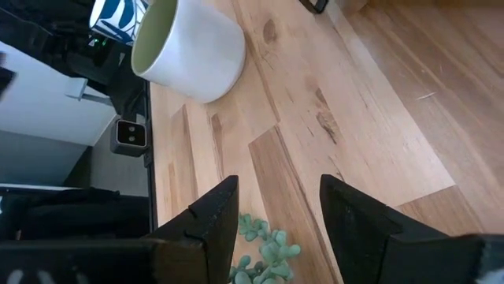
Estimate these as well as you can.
side offset from the fingertips to the blue mug ... Left by 21.8 cm.
the blue mug depth along approach from the jaw tips ... 31.6 cm.
